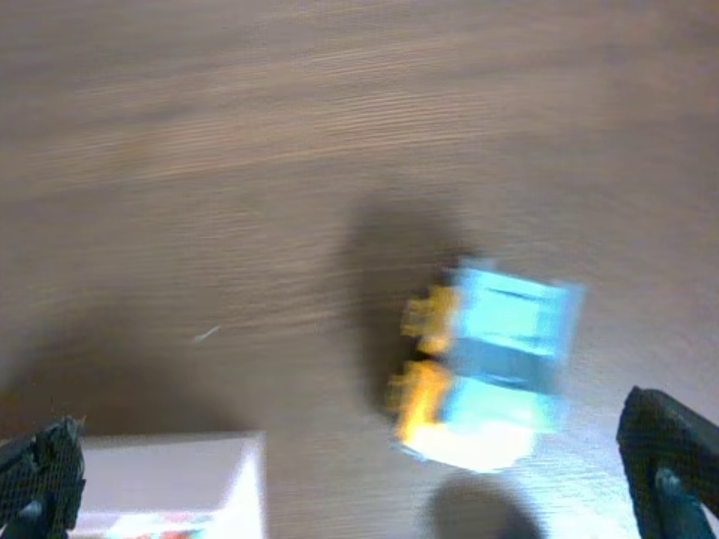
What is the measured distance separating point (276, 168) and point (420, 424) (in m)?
0.162

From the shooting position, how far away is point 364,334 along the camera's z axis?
0.284 meters

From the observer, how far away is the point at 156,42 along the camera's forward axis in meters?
0.280

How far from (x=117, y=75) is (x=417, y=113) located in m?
0.181

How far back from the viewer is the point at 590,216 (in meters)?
0.298

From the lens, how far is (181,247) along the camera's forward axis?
27.7 cm

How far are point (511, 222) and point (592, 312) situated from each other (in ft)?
0.229

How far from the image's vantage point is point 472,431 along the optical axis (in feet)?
0.716

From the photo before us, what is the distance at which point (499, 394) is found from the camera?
215mm

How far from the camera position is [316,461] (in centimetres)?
27.9

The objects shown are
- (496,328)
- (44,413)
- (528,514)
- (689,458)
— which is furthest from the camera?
(528,514)

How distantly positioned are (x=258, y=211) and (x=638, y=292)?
227 millimetres

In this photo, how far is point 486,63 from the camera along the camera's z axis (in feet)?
0.974

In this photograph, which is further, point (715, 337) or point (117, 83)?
point (715, 337)

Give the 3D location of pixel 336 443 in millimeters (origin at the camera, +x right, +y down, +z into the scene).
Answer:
(-14, 101, 280)

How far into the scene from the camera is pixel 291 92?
0.286m

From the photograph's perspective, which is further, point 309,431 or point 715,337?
point 715,337

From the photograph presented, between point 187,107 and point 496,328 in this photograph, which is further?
point 187,107

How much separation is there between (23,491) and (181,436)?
21.3cm

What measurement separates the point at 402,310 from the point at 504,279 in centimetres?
7.4

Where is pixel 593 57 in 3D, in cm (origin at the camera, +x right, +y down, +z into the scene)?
(13.9, -12.6, 30.2)

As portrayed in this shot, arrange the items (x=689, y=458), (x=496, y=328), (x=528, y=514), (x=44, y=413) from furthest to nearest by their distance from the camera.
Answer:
(x=528, y=514), (x=44, y=413), (x=496, y=328), (x=689, y=458)

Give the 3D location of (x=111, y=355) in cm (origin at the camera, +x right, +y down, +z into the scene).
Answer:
(-14.5, 5.1, 27.1)
